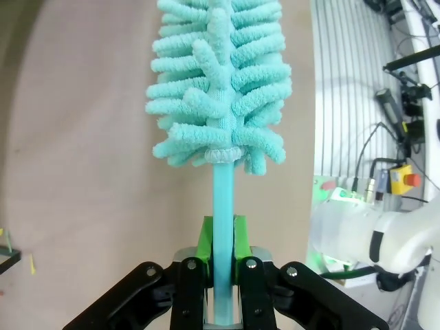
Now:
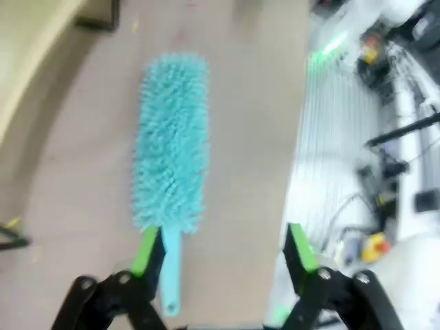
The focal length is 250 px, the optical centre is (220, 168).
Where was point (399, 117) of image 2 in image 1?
[414, 37]
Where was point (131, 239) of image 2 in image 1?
[134, 223]
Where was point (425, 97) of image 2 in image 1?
[436, 18]
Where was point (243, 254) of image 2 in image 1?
[271, 214]
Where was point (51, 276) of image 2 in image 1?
[53, 286]
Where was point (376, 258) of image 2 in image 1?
[405, 189]
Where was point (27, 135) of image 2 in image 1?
out of view
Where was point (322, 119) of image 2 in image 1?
[333, 41]
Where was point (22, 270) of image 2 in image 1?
[22, 286]
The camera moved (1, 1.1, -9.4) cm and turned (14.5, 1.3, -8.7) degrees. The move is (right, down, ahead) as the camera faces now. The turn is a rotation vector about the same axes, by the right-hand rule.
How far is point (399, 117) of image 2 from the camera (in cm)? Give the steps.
Match in image 1: (414, 37)
Lens distortion: too large to triangulate
Depth: about 77.7 cm
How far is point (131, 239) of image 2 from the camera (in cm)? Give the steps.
Match in image 1: (134, 223)
Lens distortion: too large to triangulate
Depth: about 36.1 cm
